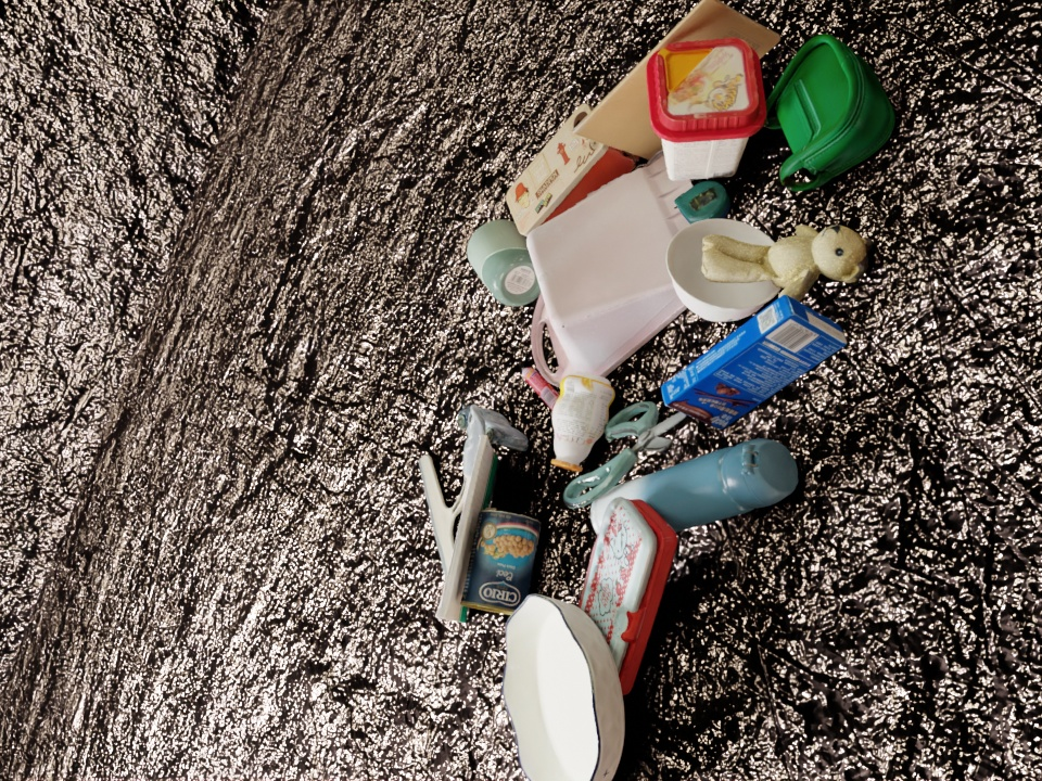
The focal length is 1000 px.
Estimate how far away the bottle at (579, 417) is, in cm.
111.9
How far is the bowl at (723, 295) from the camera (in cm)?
100.1
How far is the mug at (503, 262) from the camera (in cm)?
131.6
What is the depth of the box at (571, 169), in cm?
125.6
